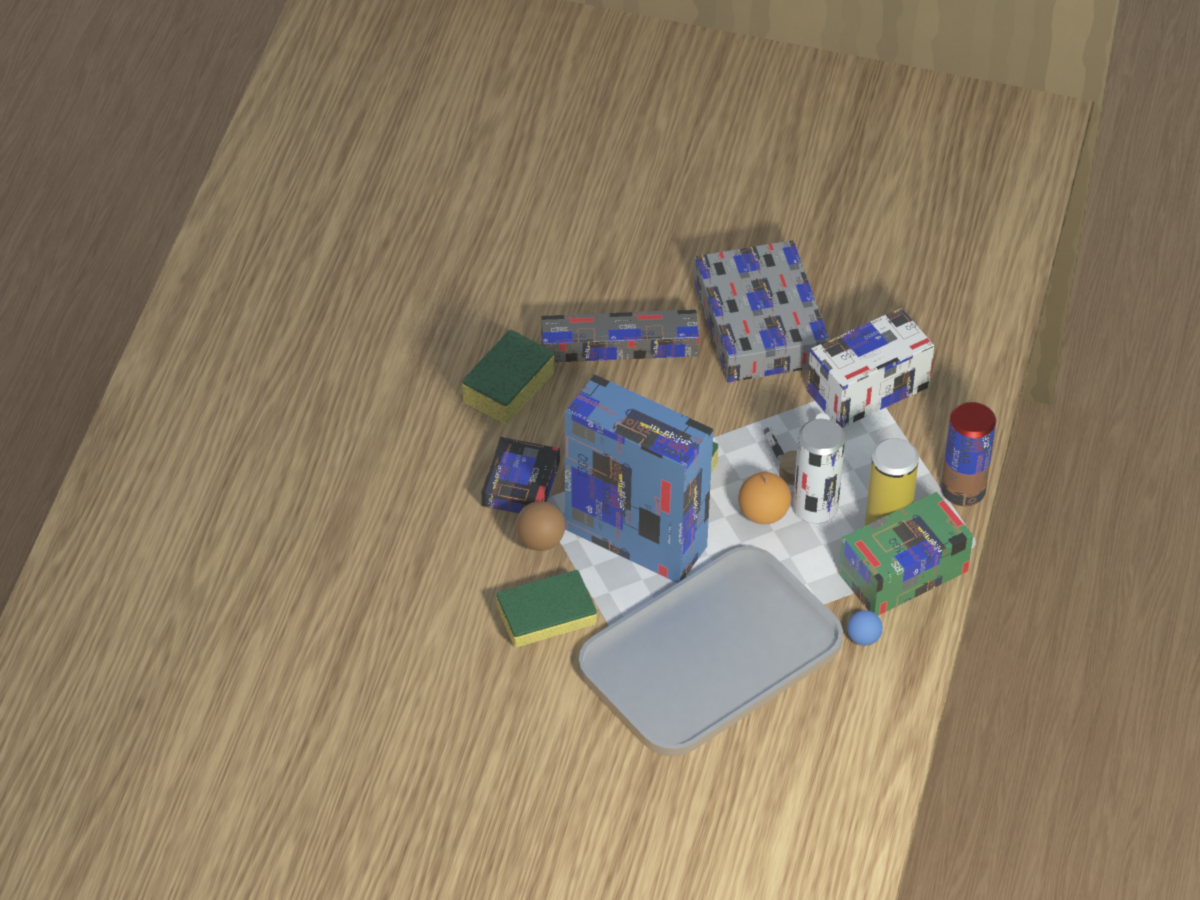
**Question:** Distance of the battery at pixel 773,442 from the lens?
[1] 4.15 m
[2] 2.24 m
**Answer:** 1

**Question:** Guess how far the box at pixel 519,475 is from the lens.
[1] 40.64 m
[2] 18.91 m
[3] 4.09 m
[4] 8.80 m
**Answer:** 3

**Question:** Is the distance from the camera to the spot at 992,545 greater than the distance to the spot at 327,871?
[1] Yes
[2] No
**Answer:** 1

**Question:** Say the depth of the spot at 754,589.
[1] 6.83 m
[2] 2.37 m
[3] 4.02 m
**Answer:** 3

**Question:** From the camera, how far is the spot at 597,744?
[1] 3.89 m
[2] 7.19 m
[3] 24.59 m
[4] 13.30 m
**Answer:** 1

